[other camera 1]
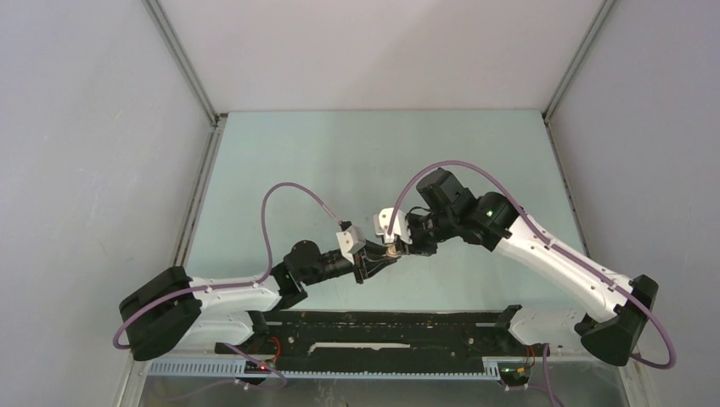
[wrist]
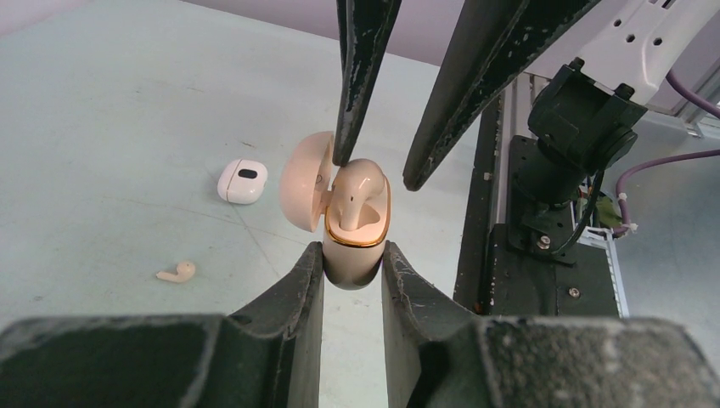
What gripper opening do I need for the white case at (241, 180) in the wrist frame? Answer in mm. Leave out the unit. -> 46
